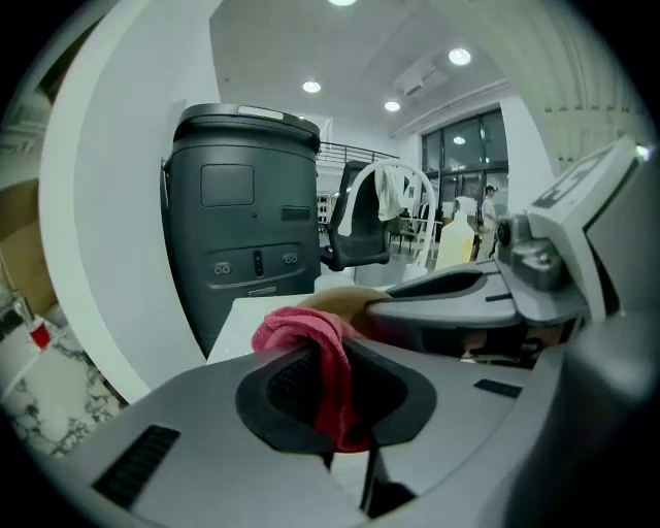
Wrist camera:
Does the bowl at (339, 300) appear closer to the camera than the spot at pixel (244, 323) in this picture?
Yes.
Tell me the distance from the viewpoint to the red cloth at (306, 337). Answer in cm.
9.0 cm.
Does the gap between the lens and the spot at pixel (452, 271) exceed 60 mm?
Yes.
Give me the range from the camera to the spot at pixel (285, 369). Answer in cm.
6.4 cm.
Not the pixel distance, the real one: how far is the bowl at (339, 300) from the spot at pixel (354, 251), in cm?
85.4 cm.
